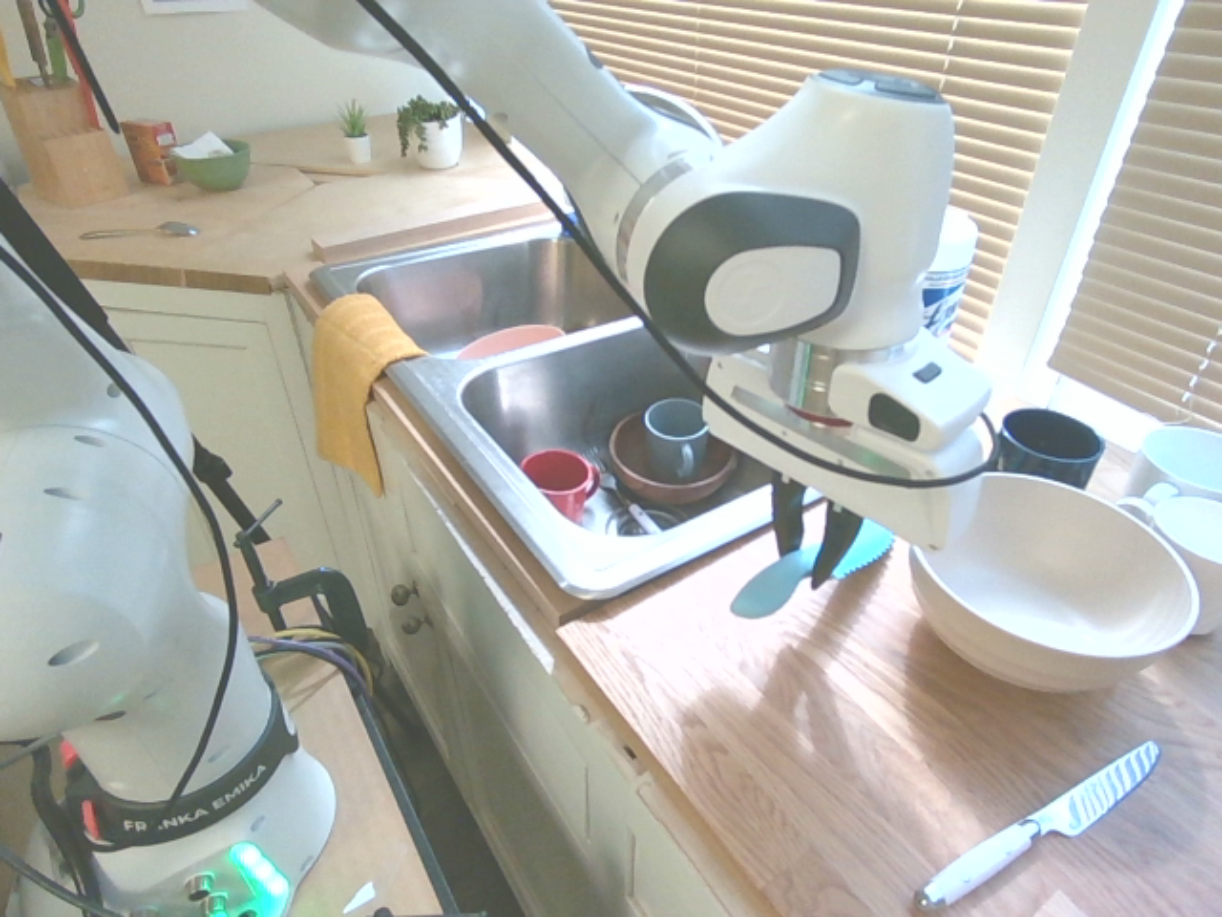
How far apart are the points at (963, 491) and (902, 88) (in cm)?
21.7
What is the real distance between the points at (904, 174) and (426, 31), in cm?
22.7
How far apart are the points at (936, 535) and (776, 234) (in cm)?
21.3
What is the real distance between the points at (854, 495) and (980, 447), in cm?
8.1
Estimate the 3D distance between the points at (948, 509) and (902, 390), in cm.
7.5
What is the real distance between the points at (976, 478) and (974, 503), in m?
0.02
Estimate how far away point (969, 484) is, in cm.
43.4
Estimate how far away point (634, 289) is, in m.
0.39
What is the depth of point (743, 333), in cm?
37.5
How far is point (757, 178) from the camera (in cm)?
35.5
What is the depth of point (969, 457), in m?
0.43
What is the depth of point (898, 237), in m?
0.38
